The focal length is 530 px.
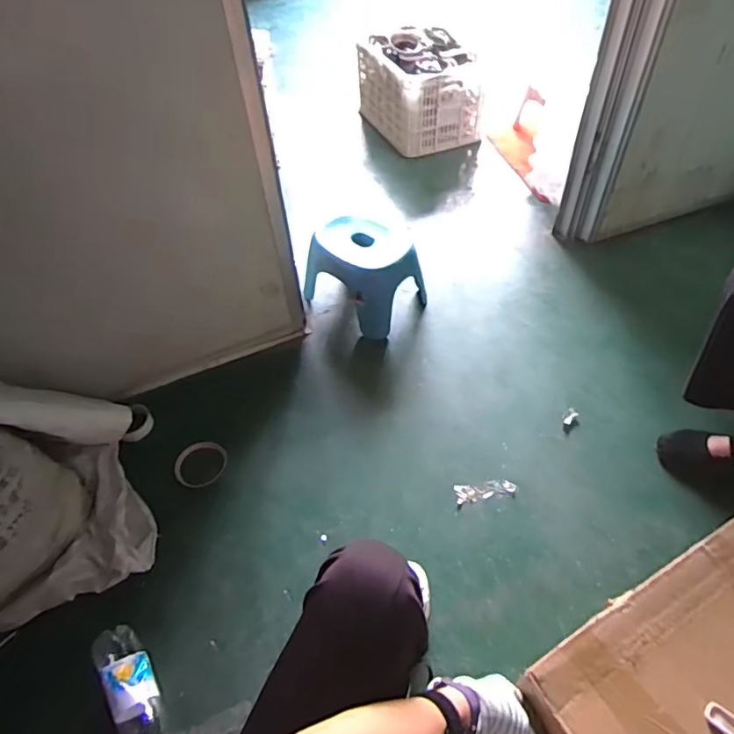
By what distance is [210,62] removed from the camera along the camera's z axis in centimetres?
89.2

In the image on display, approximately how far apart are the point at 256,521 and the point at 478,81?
5.111 ft

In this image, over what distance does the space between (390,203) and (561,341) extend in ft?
2.719

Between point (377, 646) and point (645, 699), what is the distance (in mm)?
318

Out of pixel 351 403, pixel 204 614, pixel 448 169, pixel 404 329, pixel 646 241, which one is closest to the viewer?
pixel 204 614

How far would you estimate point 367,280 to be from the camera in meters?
1.242

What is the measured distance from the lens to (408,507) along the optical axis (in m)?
1.078

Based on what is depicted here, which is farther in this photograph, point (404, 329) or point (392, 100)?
point (392, 100)

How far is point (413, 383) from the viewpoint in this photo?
1.240m

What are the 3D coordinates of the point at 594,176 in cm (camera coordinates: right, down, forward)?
(58.5, -49.1, 136.9)

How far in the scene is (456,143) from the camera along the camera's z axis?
180.9cm

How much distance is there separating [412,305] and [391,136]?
792 mm

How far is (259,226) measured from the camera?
42.51 inches

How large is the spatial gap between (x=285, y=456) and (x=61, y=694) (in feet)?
1.946

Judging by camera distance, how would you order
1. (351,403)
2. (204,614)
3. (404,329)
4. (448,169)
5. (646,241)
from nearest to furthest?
(204,614)
(351,403)
(404,329)
(646,241)
(448,169)

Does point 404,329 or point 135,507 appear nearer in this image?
point 135,507

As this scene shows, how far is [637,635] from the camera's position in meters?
0.615

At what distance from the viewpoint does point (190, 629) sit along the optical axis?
3.277 ft

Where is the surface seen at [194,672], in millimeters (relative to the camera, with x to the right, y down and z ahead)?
(-306, 542, 946)

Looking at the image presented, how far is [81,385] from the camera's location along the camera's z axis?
1.202 metres

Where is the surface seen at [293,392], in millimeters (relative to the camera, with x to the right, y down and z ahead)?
(-166, 57, 1203)

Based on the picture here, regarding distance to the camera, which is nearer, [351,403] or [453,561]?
[453,561]

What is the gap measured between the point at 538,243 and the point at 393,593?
1.271 meters
